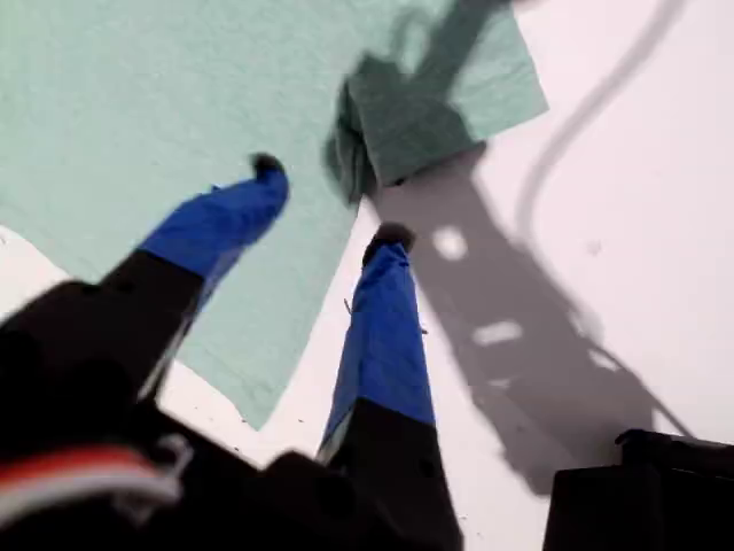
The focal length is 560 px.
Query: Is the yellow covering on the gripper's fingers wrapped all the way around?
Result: The covering on the gripper's fingers is blue, not yellow.
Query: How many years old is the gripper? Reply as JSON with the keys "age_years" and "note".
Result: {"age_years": null, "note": "The gripper's age can't be told from the photo."}
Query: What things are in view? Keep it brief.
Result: Pale green cloth, white surface, shadows, dark gripper
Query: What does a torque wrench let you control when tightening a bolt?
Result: It lets you control how much turning force is applied to the bolt.
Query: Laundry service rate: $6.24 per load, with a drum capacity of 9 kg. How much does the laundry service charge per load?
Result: The laundry service charges $6.24 per load.
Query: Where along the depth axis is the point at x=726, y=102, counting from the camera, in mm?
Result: Approximately 201 mm.
